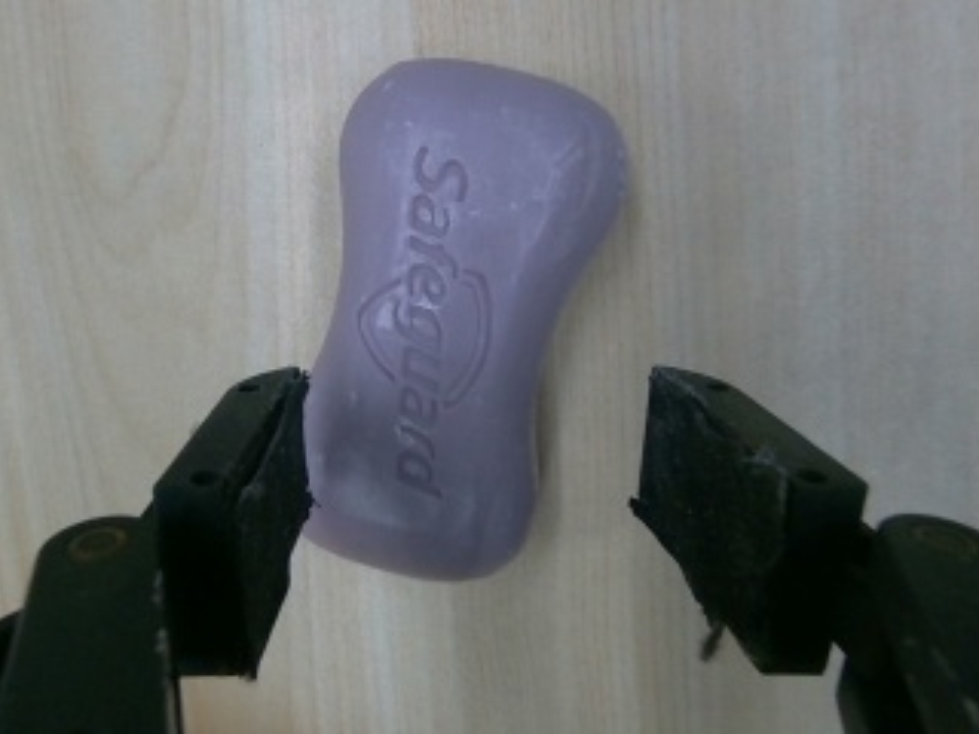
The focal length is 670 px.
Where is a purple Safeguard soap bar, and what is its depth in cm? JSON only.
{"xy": [481, 151], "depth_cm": 11.0}
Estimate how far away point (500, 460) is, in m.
0.119
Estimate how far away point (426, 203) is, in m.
0.111
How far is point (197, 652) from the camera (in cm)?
7.3
